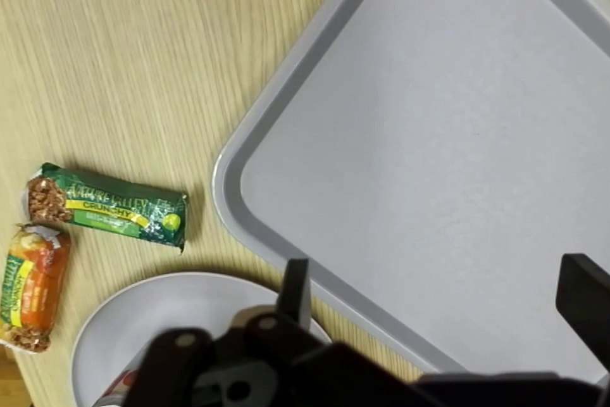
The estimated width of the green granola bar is 4.3 centimetres.
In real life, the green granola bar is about 12.8 centimetres long.
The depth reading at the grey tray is 36.2 centimetres.
